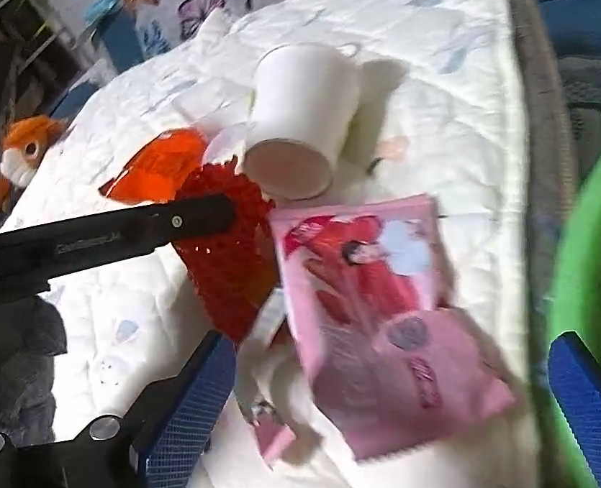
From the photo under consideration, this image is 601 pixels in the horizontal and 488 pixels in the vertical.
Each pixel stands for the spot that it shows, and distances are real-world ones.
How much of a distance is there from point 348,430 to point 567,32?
2.937 ft

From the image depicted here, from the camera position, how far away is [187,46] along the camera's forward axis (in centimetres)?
64.3

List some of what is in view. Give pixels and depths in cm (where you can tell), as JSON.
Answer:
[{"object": "pink snack packet", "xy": [381, 300], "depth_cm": 17.9}, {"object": "red net", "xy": [230, 272]}]

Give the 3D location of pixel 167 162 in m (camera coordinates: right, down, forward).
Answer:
(-0.119, -0.069, 0.373)

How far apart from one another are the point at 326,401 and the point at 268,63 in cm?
21.3

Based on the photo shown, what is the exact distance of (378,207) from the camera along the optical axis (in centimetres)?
20.8

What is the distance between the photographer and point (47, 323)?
17.3cm

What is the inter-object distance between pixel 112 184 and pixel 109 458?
1.146ft

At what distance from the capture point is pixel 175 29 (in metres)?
1.277

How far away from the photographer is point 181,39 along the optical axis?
129.0cm

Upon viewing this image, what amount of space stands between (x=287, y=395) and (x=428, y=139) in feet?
0.535

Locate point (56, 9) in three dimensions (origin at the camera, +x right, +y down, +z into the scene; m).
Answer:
(-1.251, -1.074, 1.700)

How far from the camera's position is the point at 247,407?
0.641ft

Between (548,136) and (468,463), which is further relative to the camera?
(548,136)

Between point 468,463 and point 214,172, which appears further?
point 214,172

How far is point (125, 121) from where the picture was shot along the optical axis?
571 mm

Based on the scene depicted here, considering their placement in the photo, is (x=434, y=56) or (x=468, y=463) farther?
(x=434, y=56)

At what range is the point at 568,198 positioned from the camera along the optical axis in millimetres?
192
